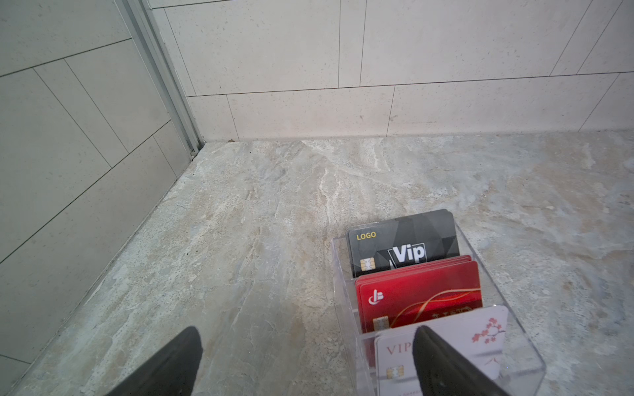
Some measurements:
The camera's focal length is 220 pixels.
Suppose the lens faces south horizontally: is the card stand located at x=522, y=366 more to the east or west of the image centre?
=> west
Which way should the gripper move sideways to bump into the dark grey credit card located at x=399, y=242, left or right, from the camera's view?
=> right
